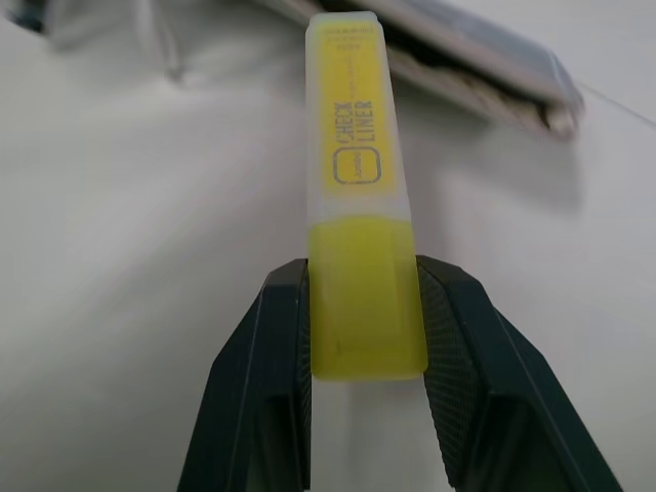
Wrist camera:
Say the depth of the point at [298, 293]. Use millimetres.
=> approx. 74 mm
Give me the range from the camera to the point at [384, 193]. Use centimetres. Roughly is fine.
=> approx. 10 cm
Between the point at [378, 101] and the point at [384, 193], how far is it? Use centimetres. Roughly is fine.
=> approx. 3 cm
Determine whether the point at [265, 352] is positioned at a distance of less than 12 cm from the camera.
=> yes
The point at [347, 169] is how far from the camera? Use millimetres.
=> approx. 100 mm
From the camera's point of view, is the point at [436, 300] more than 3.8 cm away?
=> yes
